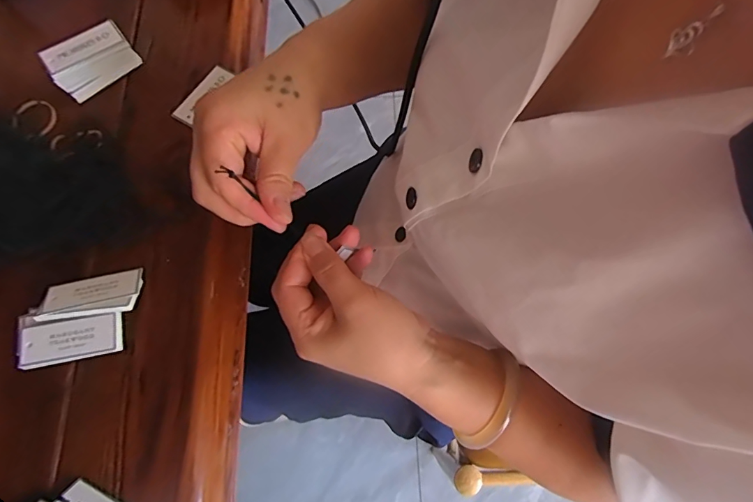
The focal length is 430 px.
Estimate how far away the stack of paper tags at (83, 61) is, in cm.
33.5
